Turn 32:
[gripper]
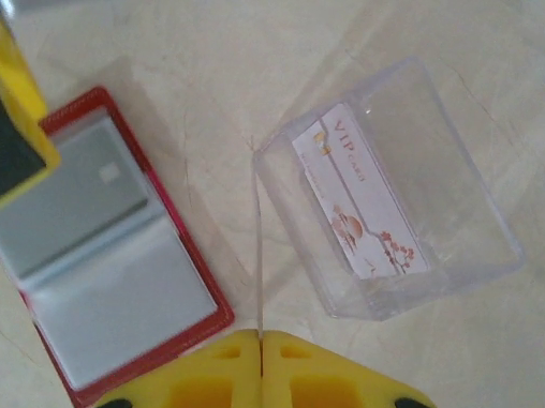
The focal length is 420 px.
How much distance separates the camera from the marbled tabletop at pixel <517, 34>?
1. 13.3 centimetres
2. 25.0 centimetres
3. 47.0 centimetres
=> 2. 25.0 centimetres
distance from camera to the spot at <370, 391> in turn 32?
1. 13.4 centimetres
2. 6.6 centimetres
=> 2. 6.6 centimetres
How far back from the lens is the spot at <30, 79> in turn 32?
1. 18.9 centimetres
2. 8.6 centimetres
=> 1. 18.9 centimetres
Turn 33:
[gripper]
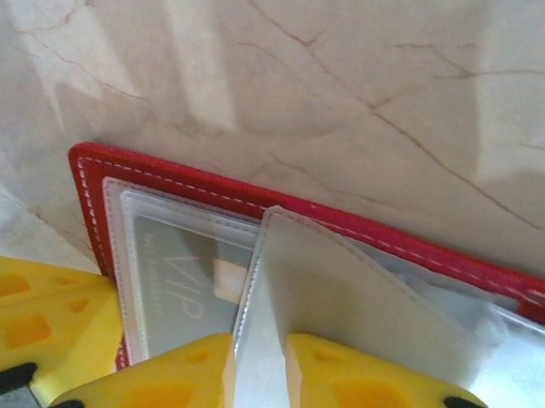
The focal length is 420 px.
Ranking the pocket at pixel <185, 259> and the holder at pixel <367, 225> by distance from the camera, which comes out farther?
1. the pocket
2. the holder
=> 1. the pocket
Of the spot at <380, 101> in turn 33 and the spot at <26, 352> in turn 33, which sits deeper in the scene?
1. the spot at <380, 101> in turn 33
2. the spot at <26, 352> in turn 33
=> 2. the spot at <26, 352> in turn 33
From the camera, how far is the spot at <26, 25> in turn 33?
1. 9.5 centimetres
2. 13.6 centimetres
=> 1. 9.5 centimetres
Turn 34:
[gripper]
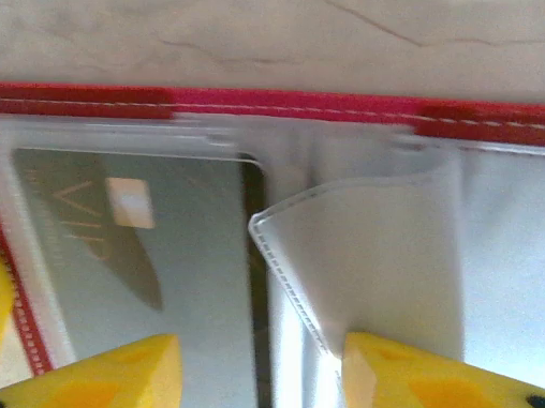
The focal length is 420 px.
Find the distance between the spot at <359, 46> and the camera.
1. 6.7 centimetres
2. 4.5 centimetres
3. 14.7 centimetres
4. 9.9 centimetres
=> 1. 6.7 centimetres
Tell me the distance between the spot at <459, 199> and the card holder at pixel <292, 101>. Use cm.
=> 3.2 centimetres
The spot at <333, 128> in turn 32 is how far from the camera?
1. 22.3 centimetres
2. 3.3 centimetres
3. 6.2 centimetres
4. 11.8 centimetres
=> 1. 22.3 centimetres
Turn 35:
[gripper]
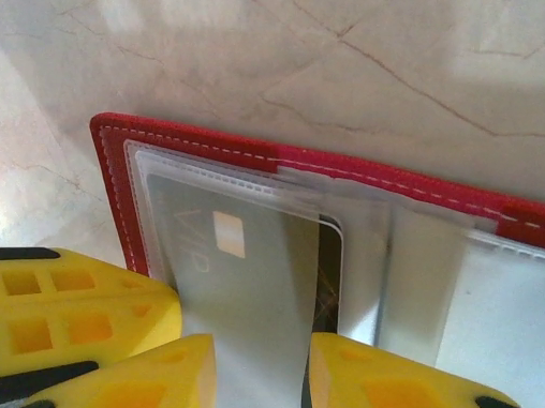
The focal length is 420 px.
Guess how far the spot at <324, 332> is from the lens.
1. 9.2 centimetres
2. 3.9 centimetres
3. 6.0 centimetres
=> 1. 9.2 centimetres
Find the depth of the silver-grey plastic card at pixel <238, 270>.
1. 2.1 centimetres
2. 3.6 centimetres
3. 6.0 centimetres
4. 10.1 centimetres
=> 4. 10.1 centimetres
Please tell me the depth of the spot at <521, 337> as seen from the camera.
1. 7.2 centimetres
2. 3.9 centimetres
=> 1. 7.2 centimetres
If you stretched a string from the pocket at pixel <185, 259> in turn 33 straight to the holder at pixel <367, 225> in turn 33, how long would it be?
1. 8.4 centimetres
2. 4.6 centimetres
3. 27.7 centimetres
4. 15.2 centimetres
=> 2. 4.6 centimetres
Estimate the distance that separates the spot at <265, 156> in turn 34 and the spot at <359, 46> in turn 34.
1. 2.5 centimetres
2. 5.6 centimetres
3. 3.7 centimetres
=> 1. 2.5 centimetres
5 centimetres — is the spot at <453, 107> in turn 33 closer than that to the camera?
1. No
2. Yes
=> 1. No
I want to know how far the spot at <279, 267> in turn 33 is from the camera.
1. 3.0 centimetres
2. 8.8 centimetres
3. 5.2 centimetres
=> 2. 8.8 centimetres
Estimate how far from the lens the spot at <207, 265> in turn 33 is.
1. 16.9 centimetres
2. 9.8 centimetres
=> 2. 9.8 centimetres
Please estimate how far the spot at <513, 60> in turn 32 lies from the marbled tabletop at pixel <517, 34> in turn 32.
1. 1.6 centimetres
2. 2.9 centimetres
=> 1. 1.6 centimetres
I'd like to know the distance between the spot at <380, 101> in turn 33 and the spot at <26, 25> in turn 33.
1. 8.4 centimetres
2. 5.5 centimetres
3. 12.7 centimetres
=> 1. 8.4 centimetres
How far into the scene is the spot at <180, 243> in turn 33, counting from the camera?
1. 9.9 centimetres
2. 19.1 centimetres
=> 1. 9.9 centimetres
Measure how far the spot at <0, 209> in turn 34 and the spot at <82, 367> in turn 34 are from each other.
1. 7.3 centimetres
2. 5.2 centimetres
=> 2. 5.2 centimetres
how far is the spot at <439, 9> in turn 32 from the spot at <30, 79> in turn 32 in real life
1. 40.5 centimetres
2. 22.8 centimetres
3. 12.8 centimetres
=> 2. 22.8 centimetres
